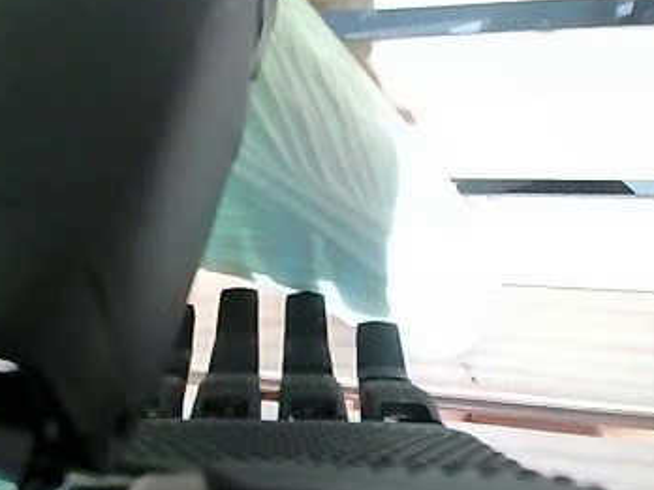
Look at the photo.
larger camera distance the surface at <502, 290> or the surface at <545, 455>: the surface at <502, 290>
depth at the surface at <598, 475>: 232 millimetres
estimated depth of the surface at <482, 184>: 254 millimetres
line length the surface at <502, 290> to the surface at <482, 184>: 63 millimetres
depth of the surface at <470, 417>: 252 millimetres
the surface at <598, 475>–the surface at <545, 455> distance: 19 millimetres
